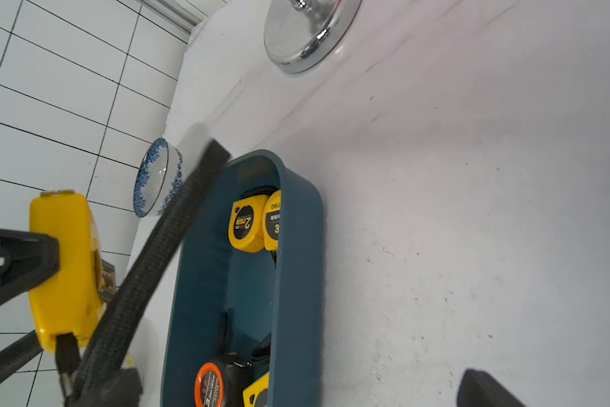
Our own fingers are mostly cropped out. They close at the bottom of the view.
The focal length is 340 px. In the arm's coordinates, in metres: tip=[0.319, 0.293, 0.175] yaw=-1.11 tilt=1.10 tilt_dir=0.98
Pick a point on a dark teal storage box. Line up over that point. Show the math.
Dark teal storage box: pixel (276, 310)
Where the gripper would land: (490, 377)
Offset right in the image ≈ -0.115 m
Offset up in the image ≈ 0.038 m
Image right, in the arm's axes = (cos(yaw), sin(yaw)) = (cos(-1.11), sin(-1.11)) = (0.445, -0.896)
Image up, in the arm's axes = (-sin(yaw), cos(yaw)) = (0.896, 0.445)
Move = offset right × image right + offset up × image up = -0.115 × (0.445, -0.896) + 0.038 × (0.896, 0.445) = (-0.017, 0.120) m
Target = tip + move = (0.319, 0.293) + (-0.017, 0.120) = (0.302, 0.413) m
Distance to move = √((-0.017)² + 0.120²) = 0.121 m
Lined up before moving (within 0.02 m)? 0.121 ≥ 0.02, so no
